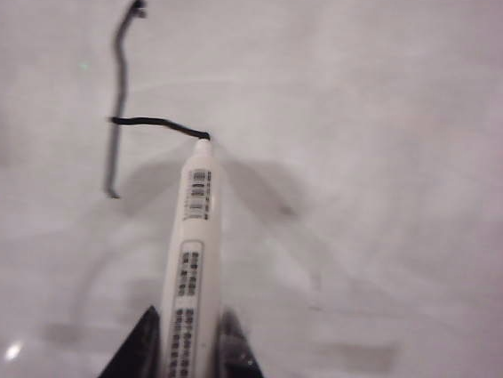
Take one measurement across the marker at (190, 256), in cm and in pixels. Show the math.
Physical span ≈ 1.4 cm
Endpoints: (168, 256), (218, 258)
Apparent span = √((218 - 168)² + (258 - 256)²) = 50 px
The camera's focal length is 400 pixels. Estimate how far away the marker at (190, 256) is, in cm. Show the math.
Distance = focal length · physical span / apparent span = 400 · 1.4 / 50 = 11.2 cm
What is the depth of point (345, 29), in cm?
14.5
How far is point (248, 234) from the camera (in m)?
0.184
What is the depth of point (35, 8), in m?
0.152
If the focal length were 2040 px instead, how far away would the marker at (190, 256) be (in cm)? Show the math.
Distance = focal length · physical span / apparent span = 2040 · 1.4 / 50 = 57.1 cm
